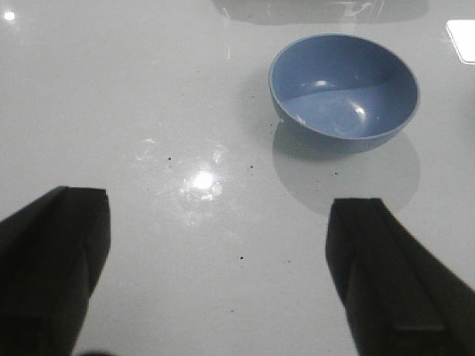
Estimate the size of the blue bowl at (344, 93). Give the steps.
Physical size ≈ 13.2 cm
Edge pixels: (269, 75), (415, 111)
Size in pixels = √((415 - 269)² + (111 - 75)²) = 150 px
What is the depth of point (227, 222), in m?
0.376
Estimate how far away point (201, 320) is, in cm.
32.7
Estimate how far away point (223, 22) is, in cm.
54.7
